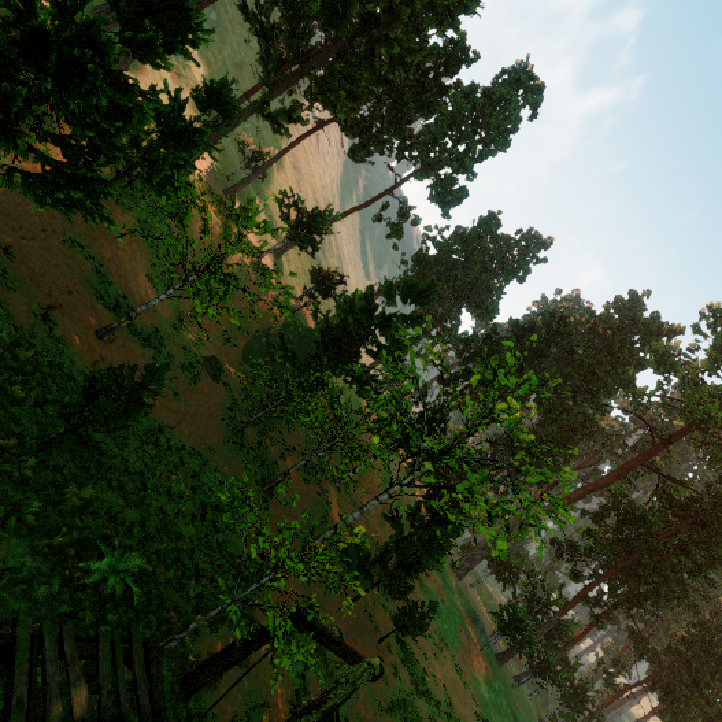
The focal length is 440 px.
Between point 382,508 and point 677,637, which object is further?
point 677,637

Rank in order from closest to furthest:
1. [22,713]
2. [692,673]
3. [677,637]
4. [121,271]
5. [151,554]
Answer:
[22,713]
[151,554]
[121,271]
[692,673]
[677,637]

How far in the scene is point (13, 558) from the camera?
8536 millimetres

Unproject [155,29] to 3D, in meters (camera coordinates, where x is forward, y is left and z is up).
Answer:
(9.58, 4.41, 7.15)

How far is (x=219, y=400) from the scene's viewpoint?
23.6m

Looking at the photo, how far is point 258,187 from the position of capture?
49333 millimetres

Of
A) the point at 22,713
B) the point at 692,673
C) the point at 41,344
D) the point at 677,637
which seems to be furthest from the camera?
the point at 677,637

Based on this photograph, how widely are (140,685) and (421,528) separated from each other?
928 inches

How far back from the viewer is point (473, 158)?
40706 millimetres

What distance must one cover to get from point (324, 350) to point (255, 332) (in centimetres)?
684

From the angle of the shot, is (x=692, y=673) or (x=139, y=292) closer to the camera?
(x=139, y=292)

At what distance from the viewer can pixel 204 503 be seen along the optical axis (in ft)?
54.5

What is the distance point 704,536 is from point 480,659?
83.5 ft

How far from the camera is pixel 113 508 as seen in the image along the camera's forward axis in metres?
11.9

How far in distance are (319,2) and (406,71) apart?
7.51 meters

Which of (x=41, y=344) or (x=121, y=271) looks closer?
(x=41, y=344)

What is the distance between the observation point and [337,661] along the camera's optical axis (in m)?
18.7

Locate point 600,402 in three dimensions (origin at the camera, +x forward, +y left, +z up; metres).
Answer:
(54.14, -30.20, -5.11)

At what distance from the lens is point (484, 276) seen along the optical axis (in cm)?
5367

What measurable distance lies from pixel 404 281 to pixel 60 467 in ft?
69.8

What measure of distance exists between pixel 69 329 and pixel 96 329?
1.93 metres

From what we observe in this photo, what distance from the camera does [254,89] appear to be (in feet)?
115

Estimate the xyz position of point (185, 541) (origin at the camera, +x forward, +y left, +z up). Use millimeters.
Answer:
(13904, 5458, -5633)
